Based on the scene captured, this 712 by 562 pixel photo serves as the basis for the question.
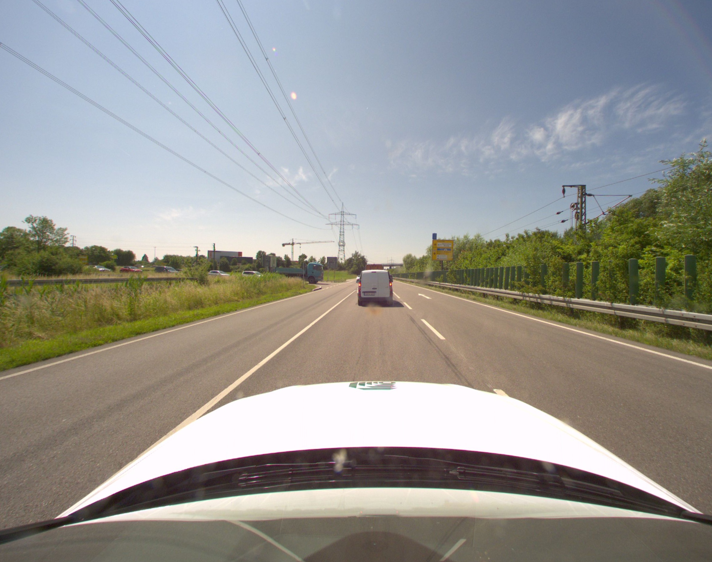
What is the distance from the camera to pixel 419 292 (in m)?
23.6

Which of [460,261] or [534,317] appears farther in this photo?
[460,261]

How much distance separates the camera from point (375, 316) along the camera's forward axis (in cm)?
1049

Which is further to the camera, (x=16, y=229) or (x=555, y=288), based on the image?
(x=16, y=229)

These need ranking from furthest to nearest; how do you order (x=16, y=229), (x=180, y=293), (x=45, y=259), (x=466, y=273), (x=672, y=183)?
(x=16, y=229)
(x=45, y=259)
(x=466, y=273)
(x=180, y=293)
(x=672, y=183)

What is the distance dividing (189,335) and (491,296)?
1557 cm

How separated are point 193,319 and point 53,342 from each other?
370 cm

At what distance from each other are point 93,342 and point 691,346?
12.7 metres

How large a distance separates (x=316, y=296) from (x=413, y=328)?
13561 mm

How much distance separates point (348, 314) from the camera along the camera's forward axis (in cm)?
1097

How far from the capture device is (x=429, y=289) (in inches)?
1133

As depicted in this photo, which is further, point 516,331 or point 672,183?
point 672,183

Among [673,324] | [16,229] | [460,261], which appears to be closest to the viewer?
[673,324]

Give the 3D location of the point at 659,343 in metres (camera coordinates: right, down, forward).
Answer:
(6.47, 1.31, 5.85)

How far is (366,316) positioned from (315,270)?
36.5 m

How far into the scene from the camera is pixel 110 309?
965cm

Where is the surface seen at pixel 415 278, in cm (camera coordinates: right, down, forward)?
(968, -50, 4588)

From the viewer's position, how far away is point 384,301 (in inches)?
542

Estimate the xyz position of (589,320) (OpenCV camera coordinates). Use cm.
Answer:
(724, 120, 860)

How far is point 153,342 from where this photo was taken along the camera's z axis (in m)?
7.10

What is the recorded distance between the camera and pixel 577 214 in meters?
21.8

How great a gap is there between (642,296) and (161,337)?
462 inches

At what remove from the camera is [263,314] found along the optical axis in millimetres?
11537
